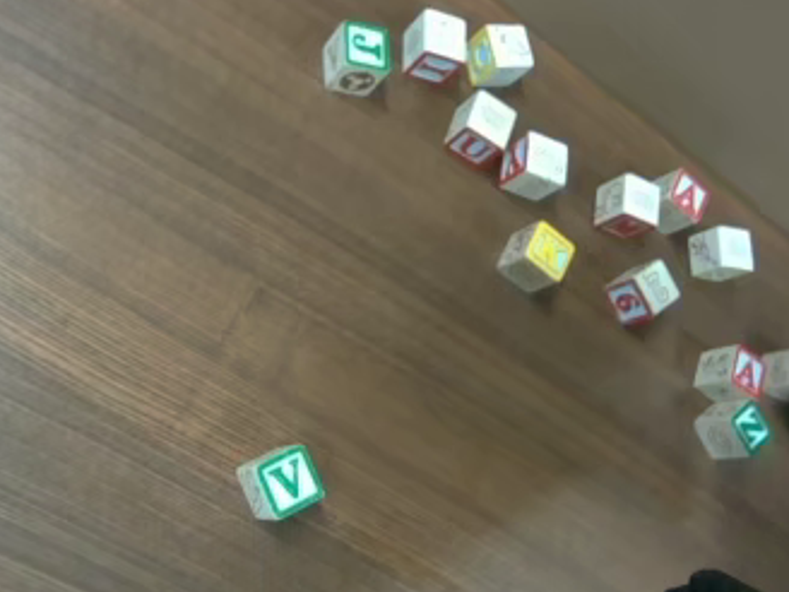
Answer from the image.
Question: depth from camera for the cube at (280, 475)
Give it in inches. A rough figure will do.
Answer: 15

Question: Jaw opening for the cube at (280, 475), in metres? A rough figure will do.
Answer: 0.04

